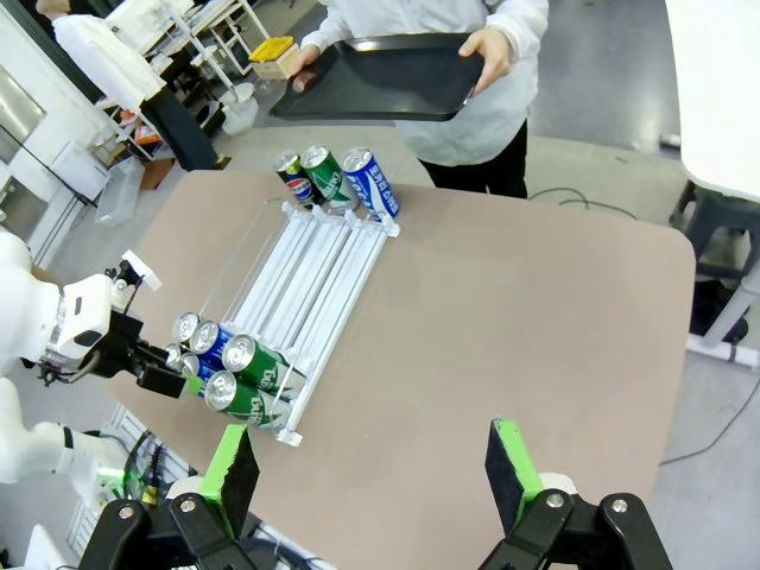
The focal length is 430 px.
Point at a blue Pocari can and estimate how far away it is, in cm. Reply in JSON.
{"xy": [362, 171], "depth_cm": 62.8}
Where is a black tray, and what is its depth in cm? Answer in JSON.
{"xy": [401, 77], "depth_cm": 60.5}
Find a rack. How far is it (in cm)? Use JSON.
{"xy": [306, 260], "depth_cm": 74.0}
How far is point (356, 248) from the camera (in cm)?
71.0
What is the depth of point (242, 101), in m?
2.79
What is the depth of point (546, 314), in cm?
54.7
